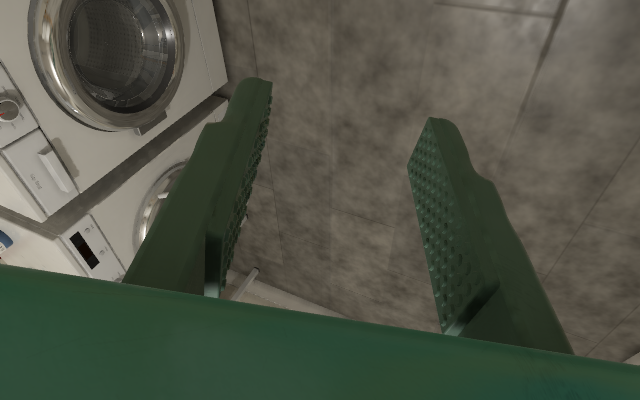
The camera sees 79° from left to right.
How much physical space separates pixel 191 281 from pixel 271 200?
188.1cm

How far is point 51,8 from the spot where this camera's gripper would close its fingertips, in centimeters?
97.7

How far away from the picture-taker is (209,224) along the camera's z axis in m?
0.074

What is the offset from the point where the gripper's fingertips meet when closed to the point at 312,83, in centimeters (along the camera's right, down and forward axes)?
(-3.6, -38.6, 124.0)

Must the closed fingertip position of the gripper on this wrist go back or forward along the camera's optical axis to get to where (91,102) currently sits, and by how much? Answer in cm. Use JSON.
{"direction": "forward", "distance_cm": 82.6}

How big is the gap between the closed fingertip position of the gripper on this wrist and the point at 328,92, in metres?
1.285

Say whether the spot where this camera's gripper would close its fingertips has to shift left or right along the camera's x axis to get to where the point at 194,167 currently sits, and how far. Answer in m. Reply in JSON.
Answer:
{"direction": "left", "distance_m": 0.037}

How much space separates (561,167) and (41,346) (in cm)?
139.2

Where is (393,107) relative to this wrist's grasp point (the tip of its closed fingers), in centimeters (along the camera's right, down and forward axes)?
(24.0, -28.2, 116.3)

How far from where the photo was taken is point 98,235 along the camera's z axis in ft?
3.868

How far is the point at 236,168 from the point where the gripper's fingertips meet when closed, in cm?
6.6

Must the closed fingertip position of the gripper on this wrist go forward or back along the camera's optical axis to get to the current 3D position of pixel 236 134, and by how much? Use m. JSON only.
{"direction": "back", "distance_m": 0.045}

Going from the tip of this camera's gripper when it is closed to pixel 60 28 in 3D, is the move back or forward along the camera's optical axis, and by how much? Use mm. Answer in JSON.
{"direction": "forward", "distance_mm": 706}

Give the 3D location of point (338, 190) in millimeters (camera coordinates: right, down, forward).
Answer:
(81, -41, 1682)

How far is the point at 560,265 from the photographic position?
4.698ft

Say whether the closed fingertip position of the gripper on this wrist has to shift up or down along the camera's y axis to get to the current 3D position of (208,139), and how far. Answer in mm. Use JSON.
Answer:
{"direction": "down", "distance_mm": 17}

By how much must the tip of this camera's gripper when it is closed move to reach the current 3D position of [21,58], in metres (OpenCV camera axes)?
(-0.659, -0.276, 0.696)

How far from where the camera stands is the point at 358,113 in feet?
4.531

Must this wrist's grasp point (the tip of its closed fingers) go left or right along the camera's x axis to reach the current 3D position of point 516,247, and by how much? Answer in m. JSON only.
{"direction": "right", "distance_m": 0.036}

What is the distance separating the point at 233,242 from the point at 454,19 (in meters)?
1.152
